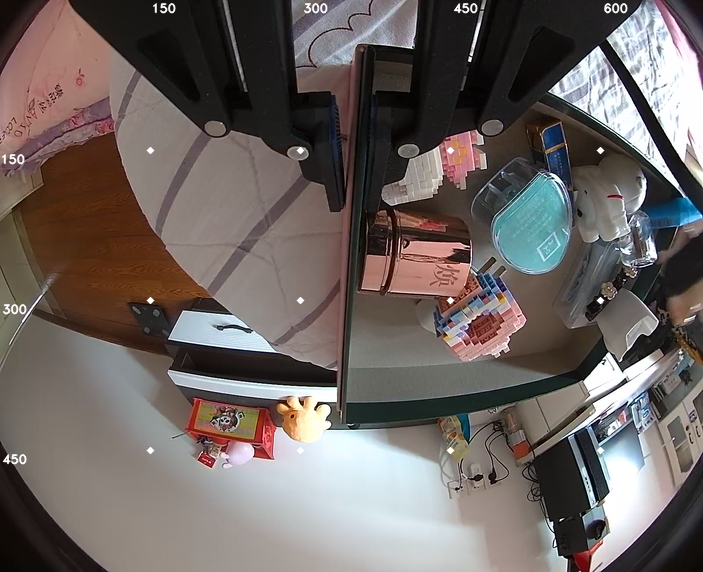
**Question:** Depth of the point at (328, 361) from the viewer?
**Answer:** 23.2 cm.

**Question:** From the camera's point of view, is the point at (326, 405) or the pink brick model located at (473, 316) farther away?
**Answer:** The point at (326, 405).

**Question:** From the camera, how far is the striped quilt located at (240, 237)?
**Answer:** 15.3 cm.

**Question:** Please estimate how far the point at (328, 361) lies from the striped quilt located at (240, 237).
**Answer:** 13.6 cm.

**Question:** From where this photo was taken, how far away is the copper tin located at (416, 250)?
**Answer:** 12.1 cm.

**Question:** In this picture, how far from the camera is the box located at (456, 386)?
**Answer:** 22.0 cm.

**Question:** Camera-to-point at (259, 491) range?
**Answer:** 76.4 cm.

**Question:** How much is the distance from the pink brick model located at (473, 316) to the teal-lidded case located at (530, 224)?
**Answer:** 6.0 cm.

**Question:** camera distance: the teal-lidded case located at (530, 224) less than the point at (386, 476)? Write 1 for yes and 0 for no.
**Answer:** 1

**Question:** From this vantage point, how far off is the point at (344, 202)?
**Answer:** 10.7 cm.

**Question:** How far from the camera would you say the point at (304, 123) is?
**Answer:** 6.9 cm.

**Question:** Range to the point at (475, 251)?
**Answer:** 16.4 cm.

